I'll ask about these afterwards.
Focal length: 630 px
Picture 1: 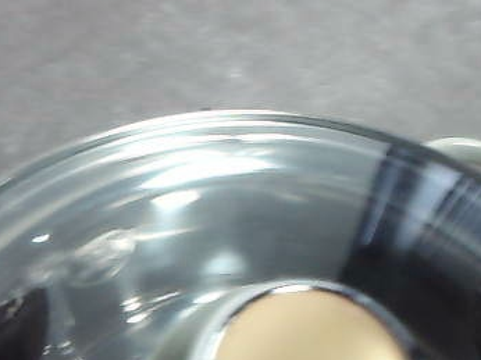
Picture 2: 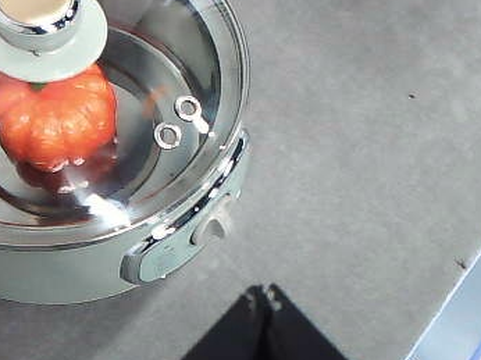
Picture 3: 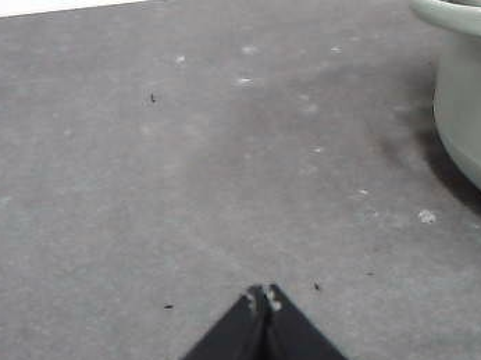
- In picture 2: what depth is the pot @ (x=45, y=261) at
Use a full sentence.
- In camera coordinates, the pot @ (x=45, y=261) has a depth of 36.6 cm.
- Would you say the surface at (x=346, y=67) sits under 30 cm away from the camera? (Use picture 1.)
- no
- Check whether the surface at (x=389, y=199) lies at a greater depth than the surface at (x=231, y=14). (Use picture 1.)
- no
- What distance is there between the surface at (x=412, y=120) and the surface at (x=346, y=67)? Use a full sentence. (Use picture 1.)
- From the surface at (x=412, y=120) to the surface at (x=346, y=67) it is 6.4 cm.
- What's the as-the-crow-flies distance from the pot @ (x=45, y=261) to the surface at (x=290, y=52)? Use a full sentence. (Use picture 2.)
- Between the pot @ (x=45, y=261) and the surface at (x=290, y=52), the distance is 31.3 cm.
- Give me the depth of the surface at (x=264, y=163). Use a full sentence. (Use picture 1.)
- The camera's distance to the surface at (x=264, y=163) comes out to 22.9 cm.
